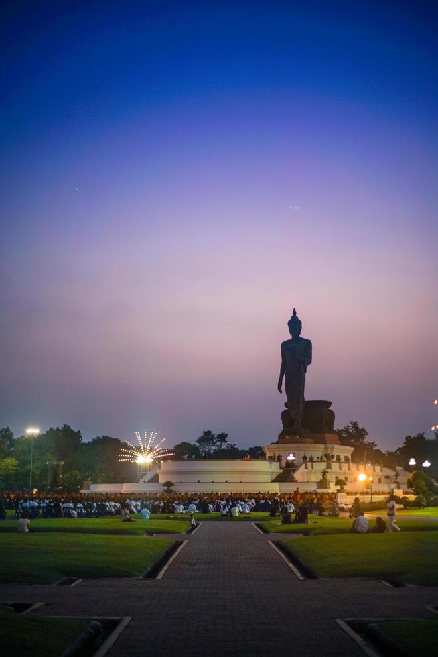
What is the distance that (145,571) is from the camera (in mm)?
21750

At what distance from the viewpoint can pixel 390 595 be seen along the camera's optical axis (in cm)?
1692

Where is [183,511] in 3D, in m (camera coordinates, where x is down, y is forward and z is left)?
(15.07, 61.25, 2.96)

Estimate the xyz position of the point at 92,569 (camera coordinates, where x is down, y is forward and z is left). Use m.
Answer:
(6.98, 21.50, 3.66)

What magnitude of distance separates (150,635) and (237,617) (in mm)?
2217

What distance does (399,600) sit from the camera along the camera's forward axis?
16.2 metres

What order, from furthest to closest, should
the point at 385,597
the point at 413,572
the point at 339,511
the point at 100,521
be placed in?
the point at 339,511, the point at 100,521, the point at 413,572, the point at 385,597

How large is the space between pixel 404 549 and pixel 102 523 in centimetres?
2273

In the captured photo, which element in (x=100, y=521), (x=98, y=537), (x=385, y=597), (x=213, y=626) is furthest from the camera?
(x=100, y=521)

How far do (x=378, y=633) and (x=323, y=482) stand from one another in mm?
64646

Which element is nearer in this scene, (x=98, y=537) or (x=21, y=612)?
(x=21, y=612)

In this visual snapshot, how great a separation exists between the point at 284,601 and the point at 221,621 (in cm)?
288

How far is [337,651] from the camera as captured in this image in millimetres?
11234

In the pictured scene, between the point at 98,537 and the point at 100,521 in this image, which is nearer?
the point at 98,537

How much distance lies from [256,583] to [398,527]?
17.1 metres

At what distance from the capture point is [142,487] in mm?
79750

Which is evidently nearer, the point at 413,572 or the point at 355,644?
the point at 355,644

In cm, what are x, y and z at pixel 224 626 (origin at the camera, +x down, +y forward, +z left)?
(528, 1315, -9)

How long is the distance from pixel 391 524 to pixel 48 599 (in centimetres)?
2032

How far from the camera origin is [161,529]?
1539 inches

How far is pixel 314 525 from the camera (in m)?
40.4

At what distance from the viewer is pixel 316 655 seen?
11.0 metres

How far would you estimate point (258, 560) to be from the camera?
25.2 meters
